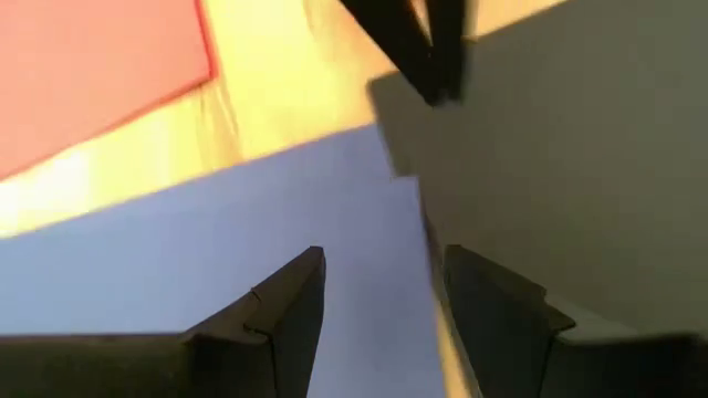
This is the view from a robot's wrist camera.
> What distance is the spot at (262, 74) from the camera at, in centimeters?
15.8
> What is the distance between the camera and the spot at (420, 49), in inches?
3.3
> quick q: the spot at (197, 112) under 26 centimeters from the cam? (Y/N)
Y
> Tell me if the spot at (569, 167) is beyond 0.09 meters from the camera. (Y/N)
Y
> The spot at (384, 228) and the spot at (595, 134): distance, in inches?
3.0
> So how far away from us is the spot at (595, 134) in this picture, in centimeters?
11.8
